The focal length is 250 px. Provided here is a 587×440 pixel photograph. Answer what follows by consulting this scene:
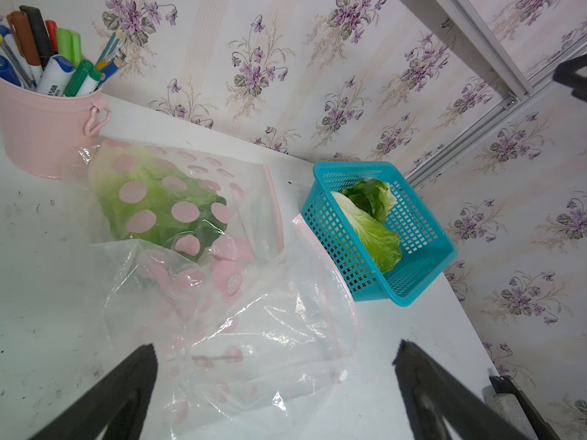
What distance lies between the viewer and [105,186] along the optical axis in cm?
24.5

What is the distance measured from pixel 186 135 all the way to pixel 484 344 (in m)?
0.910

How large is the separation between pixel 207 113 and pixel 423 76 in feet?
1.650

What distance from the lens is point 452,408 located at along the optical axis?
0.070 m

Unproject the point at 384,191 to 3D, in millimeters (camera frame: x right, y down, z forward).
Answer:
(200, -59, 562)

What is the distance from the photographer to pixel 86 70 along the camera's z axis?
23.3 cm

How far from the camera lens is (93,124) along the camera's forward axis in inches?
10.57

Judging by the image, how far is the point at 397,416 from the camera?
397 millimetres

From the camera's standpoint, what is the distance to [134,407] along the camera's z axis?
8.0 centimetres

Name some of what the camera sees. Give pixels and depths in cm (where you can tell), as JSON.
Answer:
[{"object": "bag", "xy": [234, 324]}, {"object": "basket", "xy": [421, 228], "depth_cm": 64.5}]

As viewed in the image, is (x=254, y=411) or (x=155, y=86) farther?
(x=155, y=86)

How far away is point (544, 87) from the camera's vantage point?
2.198 feet

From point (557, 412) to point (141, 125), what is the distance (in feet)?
3.450

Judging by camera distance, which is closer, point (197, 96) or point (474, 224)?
point (197, 96)

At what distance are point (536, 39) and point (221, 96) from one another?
72.4cm

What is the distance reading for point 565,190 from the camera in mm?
640

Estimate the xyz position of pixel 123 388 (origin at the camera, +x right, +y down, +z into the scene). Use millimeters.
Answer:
(-52, 48, 73)

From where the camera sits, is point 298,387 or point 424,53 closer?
point 298,387
